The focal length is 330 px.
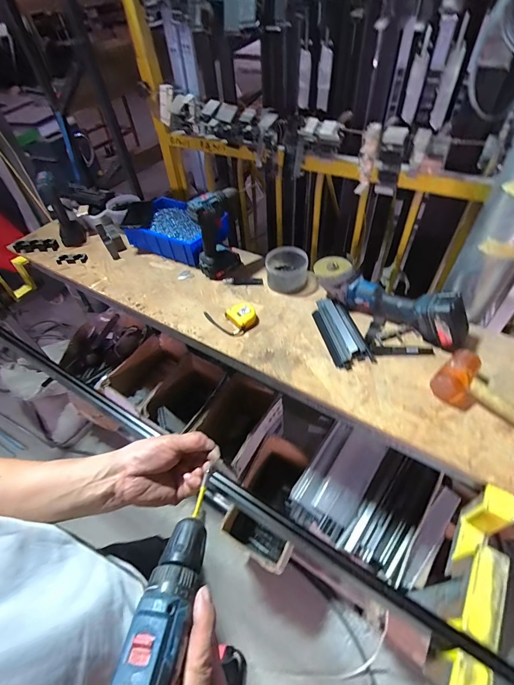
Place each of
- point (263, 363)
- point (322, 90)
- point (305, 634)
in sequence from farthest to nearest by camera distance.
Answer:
point (305, 634), point (322, 90), point (263, 363)

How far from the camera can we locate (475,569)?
0.507 m

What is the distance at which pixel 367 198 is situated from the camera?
90.5cm

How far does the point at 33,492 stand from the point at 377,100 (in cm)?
116.5

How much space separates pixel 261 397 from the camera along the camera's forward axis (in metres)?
1.241

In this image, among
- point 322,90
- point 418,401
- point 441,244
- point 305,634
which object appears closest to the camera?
point 418,401

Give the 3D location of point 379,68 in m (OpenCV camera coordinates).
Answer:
(0.320, -0.714, 0.859)

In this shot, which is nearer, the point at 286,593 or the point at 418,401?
the point at 418,401

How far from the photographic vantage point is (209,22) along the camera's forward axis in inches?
30.50

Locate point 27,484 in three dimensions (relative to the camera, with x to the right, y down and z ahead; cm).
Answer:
(-26.0, 16.2, 37.4)

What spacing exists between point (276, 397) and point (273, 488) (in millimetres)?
355

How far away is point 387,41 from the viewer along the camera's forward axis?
0.801 m

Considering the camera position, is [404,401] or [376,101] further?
[376,101]

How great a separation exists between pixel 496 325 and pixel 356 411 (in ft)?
2.185

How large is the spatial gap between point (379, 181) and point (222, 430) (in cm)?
97.7

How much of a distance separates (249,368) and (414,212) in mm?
633

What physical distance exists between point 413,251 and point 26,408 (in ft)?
6.734

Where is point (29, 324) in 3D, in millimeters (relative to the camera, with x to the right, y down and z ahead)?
(-1611, -126, 2333)

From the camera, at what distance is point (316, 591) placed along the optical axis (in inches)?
47.52

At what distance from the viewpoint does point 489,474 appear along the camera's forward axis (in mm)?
579

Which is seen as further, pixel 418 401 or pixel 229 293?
pixel 229 293

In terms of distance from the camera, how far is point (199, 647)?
0.857ft

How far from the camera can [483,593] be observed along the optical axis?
48.4 cm
